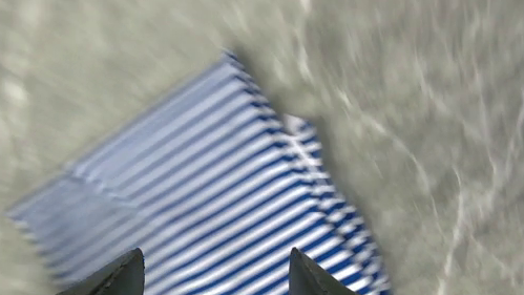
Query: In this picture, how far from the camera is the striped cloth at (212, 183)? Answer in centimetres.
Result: Approx. 27.8 cm
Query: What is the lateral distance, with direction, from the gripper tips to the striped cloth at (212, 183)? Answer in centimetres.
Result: Left: 0.6 cm
